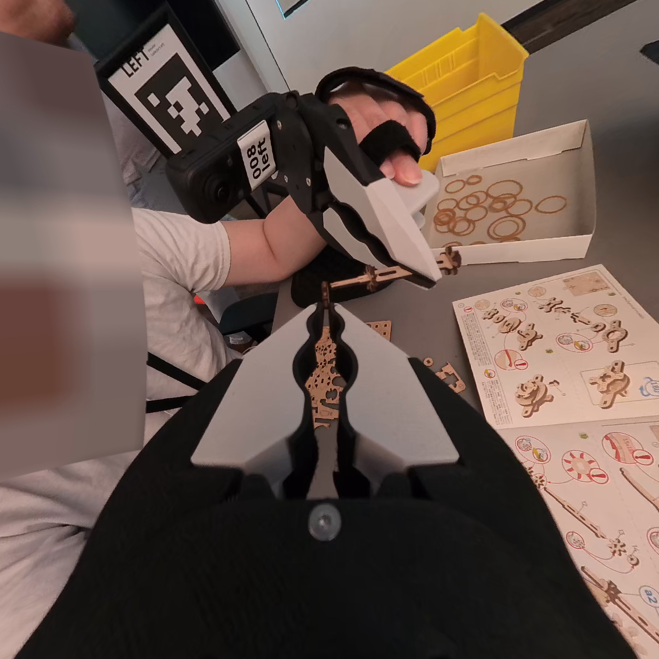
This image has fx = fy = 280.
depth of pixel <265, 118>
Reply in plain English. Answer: From the lens, pixel <265, 118> is about 7.7 inches away.
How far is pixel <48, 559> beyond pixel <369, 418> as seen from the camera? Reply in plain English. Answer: The distance from the camera to pixel <48, 559> exceeds that to pixel <369, 418> by 5.8 inches.
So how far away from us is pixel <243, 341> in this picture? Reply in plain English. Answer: The photo places pixel <243, 341> at a depth of 42.7 inches.
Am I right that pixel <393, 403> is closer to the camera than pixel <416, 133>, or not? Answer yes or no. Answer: yes
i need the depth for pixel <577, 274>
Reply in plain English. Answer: Measured from the camera, pixel <577, 274> is 11.1 inches away.
